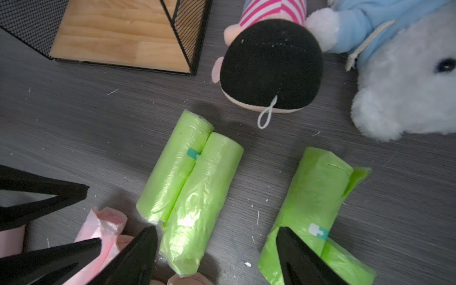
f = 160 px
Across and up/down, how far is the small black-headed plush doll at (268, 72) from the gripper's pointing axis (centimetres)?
right: 4.6 cm, up: 7.6 cm
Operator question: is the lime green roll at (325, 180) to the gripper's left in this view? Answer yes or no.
no
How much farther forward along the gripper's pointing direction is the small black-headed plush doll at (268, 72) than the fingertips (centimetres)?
10.5 cm
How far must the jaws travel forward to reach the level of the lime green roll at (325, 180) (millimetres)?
71 mm
